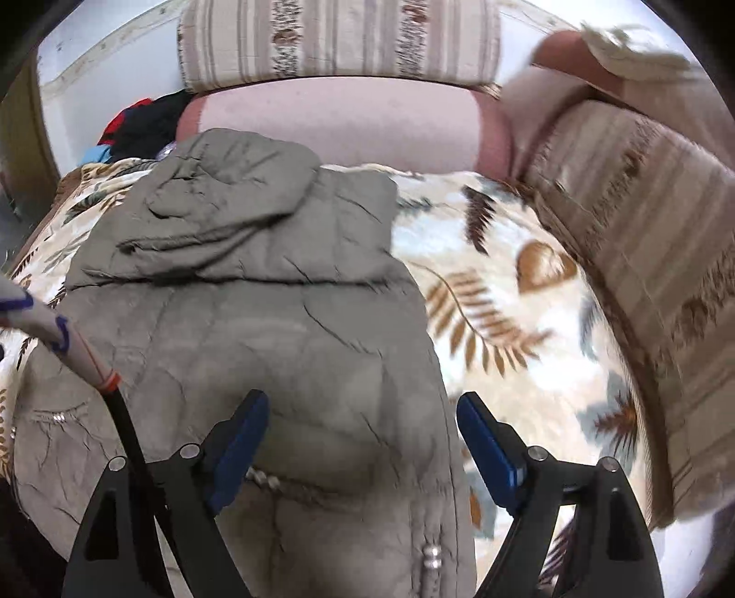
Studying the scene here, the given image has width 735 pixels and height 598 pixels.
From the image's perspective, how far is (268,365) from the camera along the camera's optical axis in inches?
8.48

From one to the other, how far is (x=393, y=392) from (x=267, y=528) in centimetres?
13.4

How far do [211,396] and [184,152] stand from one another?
1.065 ft

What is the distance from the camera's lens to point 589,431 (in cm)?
20.9

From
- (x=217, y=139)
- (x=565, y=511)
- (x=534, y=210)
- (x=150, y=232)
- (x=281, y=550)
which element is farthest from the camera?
(x=534, y=210)

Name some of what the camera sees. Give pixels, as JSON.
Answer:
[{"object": "black cable", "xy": [133, 442]}]

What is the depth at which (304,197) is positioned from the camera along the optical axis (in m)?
0.282

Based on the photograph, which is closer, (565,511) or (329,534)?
(329,534)

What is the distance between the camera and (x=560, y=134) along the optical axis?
0.398 metres

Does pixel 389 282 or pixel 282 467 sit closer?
pixel 282 467

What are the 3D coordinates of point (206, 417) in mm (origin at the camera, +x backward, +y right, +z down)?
(-180, -119, 76)

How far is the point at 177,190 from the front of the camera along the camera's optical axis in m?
0.248

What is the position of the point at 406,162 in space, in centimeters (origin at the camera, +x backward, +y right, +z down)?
(-53.5, 9.2, -33.1)

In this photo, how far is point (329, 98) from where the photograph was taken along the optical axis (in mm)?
452

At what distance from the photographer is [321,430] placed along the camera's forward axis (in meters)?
0.183

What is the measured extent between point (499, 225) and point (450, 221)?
9.3 centimetres

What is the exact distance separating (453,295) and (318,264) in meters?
0.163

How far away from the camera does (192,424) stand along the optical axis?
0.175 meters
